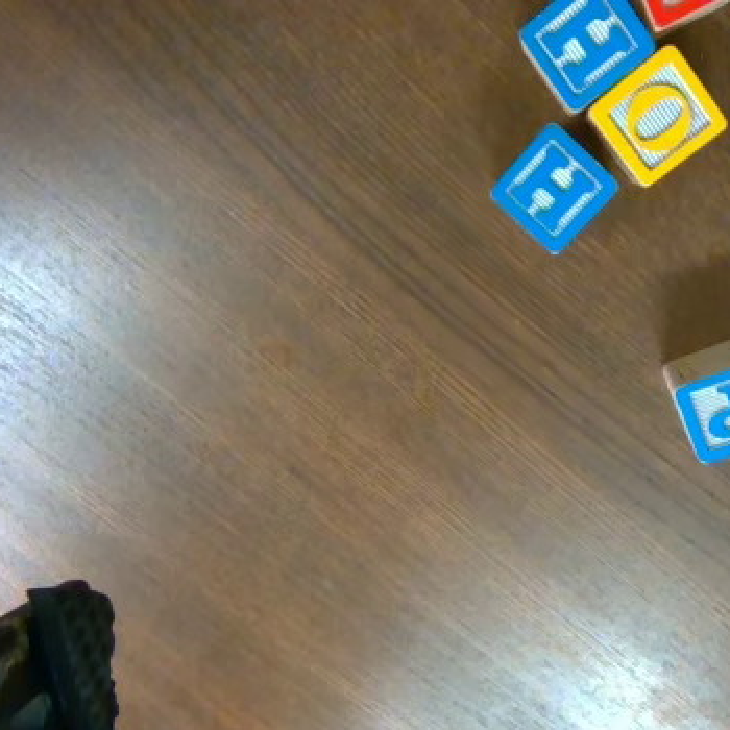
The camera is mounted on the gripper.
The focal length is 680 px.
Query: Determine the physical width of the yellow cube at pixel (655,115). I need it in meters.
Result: 0.031 meters
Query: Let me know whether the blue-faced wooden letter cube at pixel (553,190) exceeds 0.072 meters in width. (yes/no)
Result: no
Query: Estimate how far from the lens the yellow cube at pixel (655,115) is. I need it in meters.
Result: 0.204 meters
